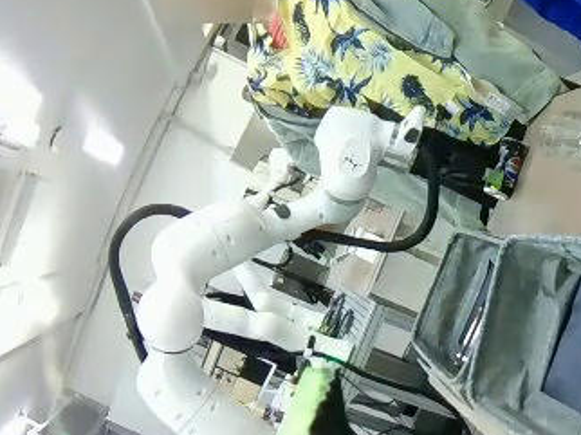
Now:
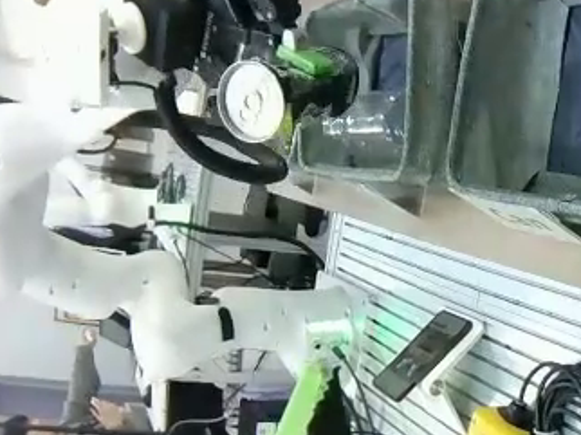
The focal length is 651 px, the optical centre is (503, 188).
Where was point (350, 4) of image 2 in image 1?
[555, 248]
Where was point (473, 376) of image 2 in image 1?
out of view
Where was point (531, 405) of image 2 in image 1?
out of view
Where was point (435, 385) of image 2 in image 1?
out of view
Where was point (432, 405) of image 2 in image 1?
out of view
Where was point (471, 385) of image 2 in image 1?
out of view
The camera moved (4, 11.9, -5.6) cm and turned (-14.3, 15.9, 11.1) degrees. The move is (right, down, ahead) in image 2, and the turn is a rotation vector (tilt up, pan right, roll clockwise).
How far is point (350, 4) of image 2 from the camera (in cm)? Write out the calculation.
In image 1: (555, 248)
Lens distortion: too large to triangulate
Estimated depth ≈ 76.7 cm
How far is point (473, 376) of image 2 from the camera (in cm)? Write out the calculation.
In image 1: out of view, so can't triangulate
Estimated depth ≈ 86.4 cm
